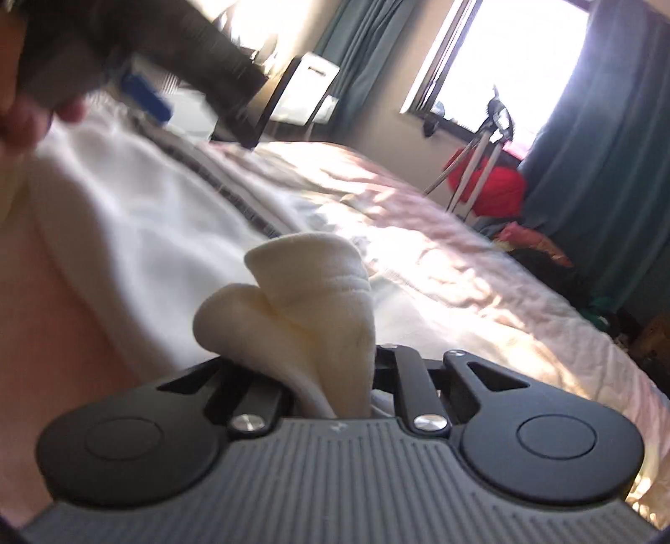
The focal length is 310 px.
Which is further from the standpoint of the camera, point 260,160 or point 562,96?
point 562,96

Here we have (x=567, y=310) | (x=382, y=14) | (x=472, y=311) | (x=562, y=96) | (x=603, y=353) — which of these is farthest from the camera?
(x=382, y=14)

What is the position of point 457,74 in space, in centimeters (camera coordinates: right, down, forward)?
(75.4, -121.6, 167.2)

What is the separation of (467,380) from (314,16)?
2.247 metres

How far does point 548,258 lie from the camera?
3.466ft

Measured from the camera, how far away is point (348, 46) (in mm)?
1677

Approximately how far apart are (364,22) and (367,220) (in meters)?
1.814

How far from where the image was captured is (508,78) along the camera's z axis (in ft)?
4.926

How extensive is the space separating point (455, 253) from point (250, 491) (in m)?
0.596

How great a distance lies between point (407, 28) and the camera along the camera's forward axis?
5.239ft

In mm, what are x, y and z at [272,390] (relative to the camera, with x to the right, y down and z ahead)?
(-17, 31, 70)

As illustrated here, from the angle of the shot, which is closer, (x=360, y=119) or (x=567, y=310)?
(x=567, y=310)

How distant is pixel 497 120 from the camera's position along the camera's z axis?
115.2cm

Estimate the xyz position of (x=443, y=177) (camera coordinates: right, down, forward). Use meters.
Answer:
(0.486, -0.401, 1.398)

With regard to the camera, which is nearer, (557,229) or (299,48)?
(557,229)

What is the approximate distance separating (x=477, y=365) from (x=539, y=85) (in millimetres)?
2087

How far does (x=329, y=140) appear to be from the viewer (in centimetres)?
195.6

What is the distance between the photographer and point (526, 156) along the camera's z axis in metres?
1.399

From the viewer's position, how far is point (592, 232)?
131.0 centimetres

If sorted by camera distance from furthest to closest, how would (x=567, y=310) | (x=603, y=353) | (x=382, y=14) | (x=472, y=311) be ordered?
(x=382, y=14)
(x=567, y=310)
(x=603, y=353)
(x=472, y=311)

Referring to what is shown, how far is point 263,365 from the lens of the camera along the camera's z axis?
0.074 meters

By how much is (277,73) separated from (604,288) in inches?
92.16

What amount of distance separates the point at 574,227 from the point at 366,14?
5.953ft
